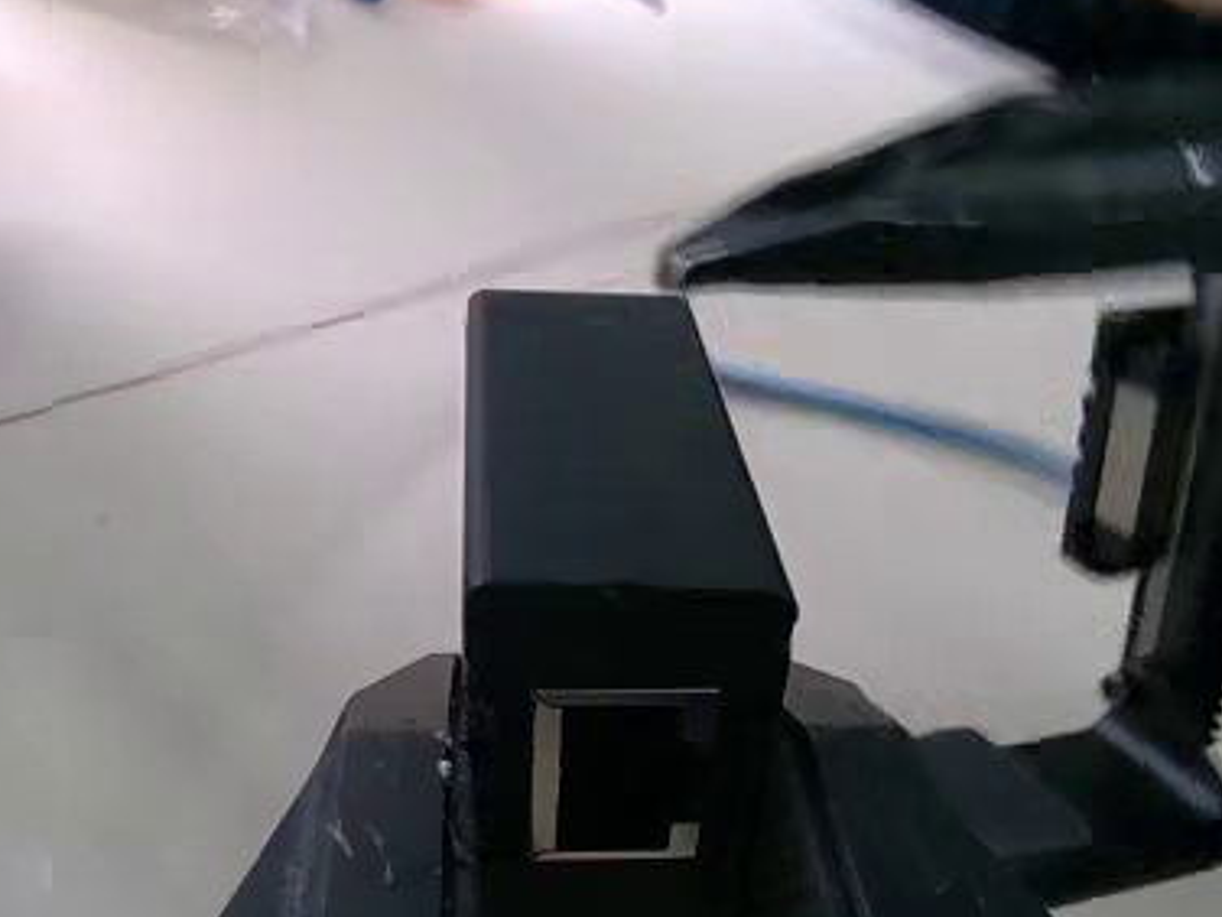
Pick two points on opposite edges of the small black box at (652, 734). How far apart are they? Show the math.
Real size ≈ 1.9 cm
Edges: (462, 730), (768, 738)
Apparent size = √((768 - 462)² + (738 - 730)²) = 306 px
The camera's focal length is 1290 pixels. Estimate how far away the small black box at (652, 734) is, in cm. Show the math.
Distance from the camera = focal length · real size / apparent size = 1290 · 1.9 / 306 = 8.0 cm
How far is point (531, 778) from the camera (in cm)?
8.1
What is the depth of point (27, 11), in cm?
35.0
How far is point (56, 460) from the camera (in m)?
0.23
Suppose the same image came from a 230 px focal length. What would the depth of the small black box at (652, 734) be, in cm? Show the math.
Distance from the camera = focal length · real size / apparent size = 230 · 1.9 / 306 = 1.4 cm
